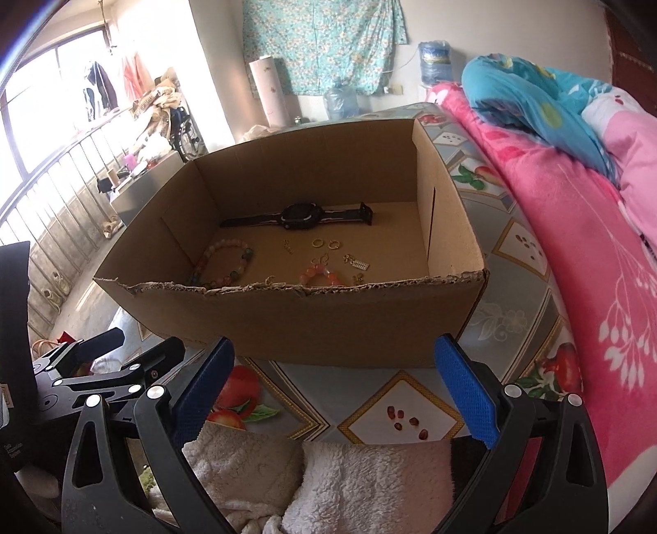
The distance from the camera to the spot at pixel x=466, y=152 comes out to 0.337 m.
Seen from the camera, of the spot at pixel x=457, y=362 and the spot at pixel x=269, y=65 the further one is the spot at pixel x=269, y=65.
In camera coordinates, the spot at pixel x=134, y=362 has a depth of 0.105 m.
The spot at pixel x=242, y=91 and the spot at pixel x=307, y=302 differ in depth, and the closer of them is the spot at pixel x=307, y=302.
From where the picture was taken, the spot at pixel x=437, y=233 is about 0.182 m away.
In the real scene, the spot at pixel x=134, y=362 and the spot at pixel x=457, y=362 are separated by 0.165 m, point to point.
